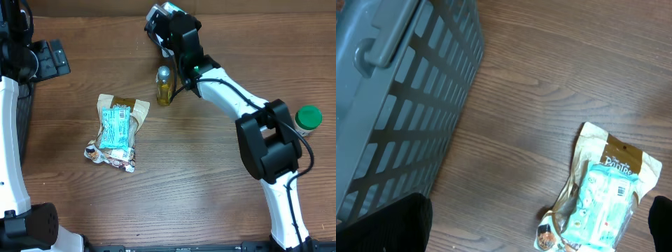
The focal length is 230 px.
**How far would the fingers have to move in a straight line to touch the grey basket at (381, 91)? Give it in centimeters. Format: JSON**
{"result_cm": 11.9}

